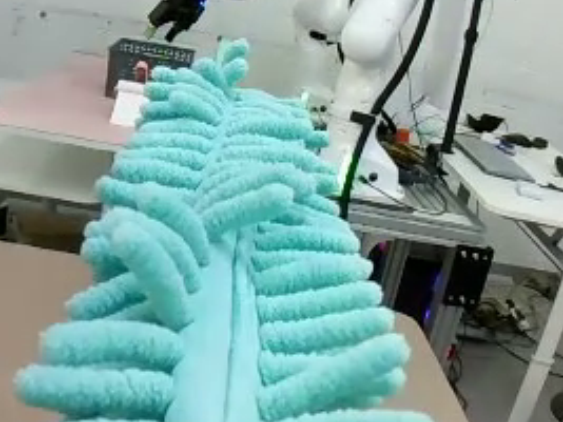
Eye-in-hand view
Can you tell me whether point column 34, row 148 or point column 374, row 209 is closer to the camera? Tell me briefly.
Point column 374, row 209.
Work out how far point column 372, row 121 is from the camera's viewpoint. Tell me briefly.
Approximately 160 cm.
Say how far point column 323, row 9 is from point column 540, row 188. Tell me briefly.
I'd say 85 cm.
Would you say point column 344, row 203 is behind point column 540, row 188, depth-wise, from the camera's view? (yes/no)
No
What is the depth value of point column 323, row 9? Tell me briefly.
226 cm.
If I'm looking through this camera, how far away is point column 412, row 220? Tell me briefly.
Its depth is about 162 cm.
